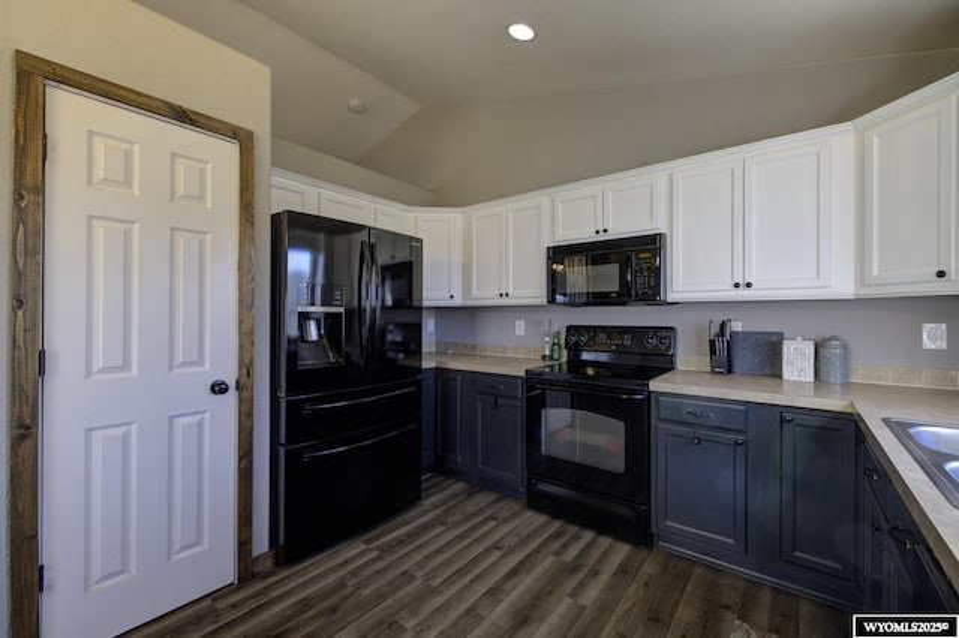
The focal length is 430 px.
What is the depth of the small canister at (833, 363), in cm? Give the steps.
Opposite edges: (833, 336), (833, 383)
Actual size ≈ 25.4 cm
Apparent size = 383 - 336 = 47 px
Distance = focal length × actual size / apparent size = 430 × 25.4 / 47 = 232.4 cm
